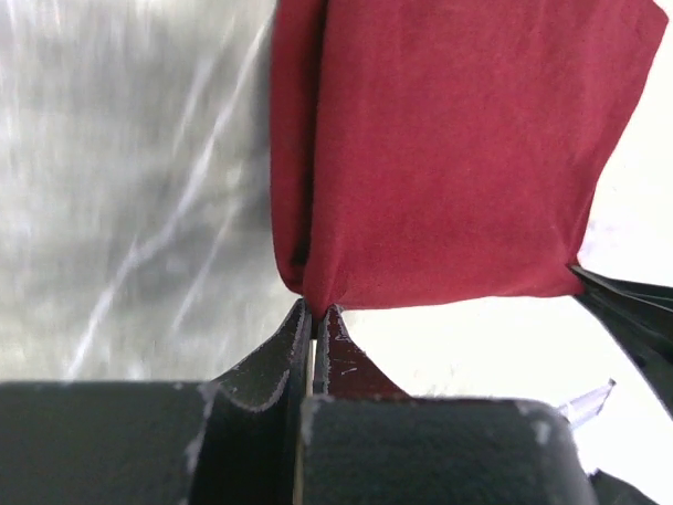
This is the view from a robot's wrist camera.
**Question:** in the picture how much farther away the spot at pixel (353,288) is than the spot at pixel (272,476)
**Answer:** 151 mm

